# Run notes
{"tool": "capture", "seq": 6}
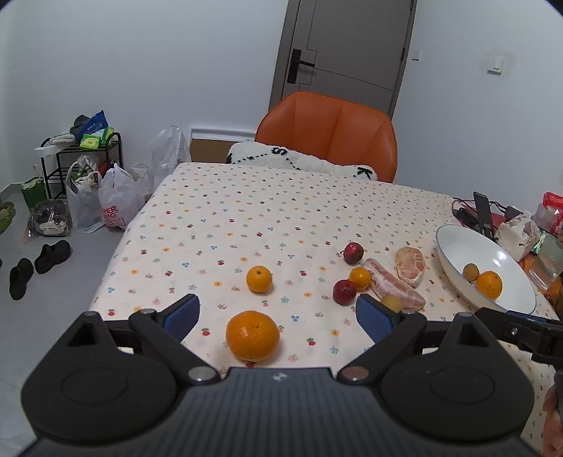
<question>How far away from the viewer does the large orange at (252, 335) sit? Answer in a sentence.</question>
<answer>That's 0.177 m.</answer>
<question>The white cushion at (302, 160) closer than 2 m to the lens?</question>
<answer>yes</answer>
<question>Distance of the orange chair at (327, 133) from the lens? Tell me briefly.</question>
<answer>Somewhere near 0.864 m.</answer>
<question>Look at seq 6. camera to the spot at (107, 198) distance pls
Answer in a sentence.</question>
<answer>Its depth is about 1.213 m.</answer>
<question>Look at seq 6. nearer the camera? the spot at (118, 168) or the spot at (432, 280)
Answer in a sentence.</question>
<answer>The spot at (432, 280) is the nearer one.</answer>
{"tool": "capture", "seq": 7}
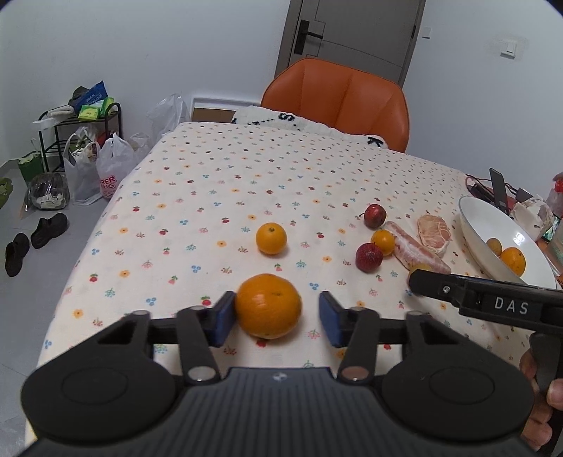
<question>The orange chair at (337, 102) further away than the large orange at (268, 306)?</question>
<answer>yes</answer>
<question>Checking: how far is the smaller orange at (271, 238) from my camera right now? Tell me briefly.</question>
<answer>Depth: 0.205 m.</answer>
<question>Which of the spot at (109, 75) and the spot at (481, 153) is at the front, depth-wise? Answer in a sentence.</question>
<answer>Pretty sure it's the spot at (481, 153).</answer>
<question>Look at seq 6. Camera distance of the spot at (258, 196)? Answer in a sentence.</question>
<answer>It's roughly 0.422 m from the lens.</answer>
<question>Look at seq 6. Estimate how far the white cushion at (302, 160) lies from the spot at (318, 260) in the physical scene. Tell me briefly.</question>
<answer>Looks like 0.559 m.</answer>
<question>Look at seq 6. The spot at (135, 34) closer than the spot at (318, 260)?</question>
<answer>no</answer>
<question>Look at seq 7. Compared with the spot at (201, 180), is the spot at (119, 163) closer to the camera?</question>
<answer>no</answer>
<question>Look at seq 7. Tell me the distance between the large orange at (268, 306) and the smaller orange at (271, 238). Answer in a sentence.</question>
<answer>My estimate is 0.076 m.</answer>
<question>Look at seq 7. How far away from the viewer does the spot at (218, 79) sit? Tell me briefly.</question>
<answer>1.415 m from the camera.</answer>
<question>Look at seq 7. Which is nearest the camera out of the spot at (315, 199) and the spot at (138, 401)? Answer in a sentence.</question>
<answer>I'd say the spot at (138, 401).</answer>
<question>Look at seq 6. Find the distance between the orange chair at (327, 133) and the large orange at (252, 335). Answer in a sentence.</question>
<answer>It's about 0.832 m.</answer>
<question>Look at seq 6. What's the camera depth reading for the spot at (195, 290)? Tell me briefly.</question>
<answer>About 0.240 m.</answer>
